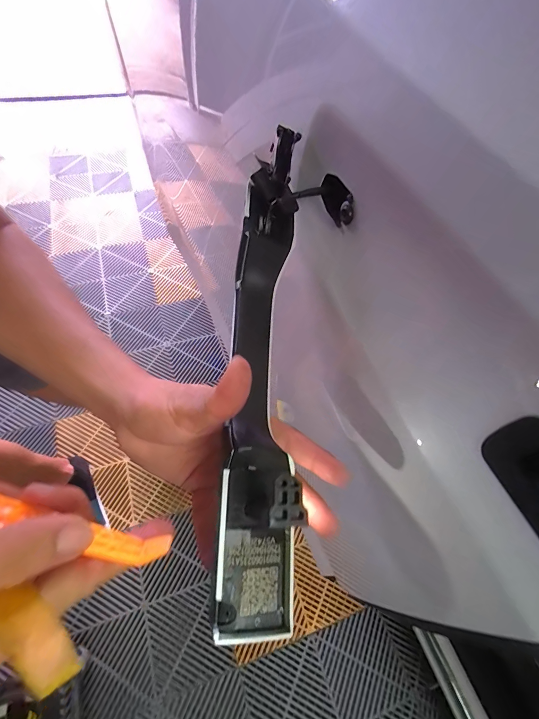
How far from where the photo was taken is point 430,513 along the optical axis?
0.213m

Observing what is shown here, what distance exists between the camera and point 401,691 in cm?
82.1

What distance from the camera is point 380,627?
892 mm

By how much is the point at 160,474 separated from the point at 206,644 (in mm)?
881

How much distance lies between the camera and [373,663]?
33.40 inches

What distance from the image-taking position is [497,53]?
0.126 metres

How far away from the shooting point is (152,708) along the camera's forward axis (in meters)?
0.767

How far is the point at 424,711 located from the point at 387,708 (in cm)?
8.8

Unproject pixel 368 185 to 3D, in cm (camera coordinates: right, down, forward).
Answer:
(5.9, -10.4, 19.9)

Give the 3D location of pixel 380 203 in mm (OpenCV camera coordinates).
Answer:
(65, -91, 193)

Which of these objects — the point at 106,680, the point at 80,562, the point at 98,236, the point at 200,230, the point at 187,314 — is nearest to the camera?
the point at 80,562

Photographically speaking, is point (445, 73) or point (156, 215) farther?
point (156, 215)

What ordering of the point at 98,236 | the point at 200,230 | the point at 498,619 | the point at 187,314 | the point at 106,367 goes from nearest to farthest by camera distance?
the point at 498,619 < the point at 106,367 < the point at 200,230 < the point at 187,314 < the point at 98,236

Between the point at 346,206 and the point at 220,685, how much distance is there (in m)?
1.090

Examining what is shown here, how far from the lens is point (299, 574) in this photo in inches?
36.73

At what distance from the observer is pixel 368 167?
0.194 meters

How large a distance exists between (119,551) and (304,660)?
0.972 metres

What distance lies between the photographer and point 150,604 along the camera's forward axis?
874 mm

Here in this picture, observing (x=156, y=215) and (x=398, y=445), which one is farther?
(x=156, y=215)

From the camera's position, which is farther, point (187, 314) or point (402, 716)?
point (187, 314)

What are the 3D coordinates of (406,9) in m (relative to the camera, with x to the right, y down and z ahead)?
(0.062, -0.157, 0.149)

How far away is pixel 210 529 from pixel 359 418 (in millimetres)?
135

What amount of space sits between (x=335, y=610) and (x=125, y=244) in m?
1.595
